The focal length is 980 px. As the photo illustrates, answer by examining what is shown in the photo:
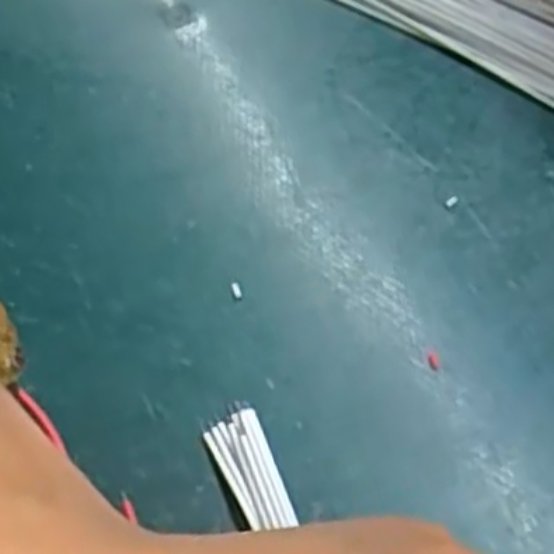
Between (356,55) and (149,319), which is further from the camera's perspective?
(356,55)

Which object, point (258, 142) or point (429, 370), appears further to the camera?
point (258, 142)

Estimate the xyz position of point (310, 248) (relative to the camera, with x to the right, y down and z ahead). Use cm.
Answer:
(0.8, -0.6, 21.9)

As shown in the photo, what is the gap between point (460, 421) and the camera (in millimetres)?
201

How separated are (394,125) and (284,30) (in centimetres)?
4.2

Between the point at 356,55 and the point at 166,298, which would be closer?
the point at 166,298

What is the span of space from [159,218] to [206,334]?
0.101 ft

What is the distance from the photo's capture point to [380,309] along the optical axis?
21.1 cm

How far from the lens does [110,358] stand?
20.6 cm

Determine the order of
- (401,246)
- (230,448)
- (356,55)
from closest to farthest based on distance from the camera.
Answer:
1. (230,448)
2. (401,246)
3. (356,55)

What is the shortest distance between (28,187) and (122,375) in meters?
0.053

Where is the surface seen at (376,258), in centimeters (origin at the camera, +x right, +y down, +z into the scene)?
(2.2, -0.4, 21.8)

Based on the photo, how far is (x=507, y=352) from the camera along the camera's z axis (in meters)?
0.207

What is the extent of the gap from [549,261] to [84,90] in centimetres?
11.7

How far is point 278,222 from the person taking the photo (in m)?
0.222

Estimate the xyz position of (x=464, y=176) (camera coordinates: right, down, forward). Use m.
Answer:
(0.044, -0.024, 0.229)

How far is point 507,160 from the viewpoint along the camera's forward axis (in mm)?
230

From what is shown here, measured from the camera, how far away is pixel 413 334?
0.209m

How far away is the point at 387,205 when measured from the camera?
0.738ft

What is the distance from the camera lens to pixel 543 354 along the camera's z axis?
207mm

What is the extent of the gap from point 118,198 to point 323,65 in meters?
0.063

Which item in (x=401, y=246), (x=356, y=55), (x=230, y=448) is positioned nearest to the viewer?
(x=230, y=448)

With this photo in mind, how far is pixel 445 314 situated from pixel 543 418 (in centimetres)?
2.9
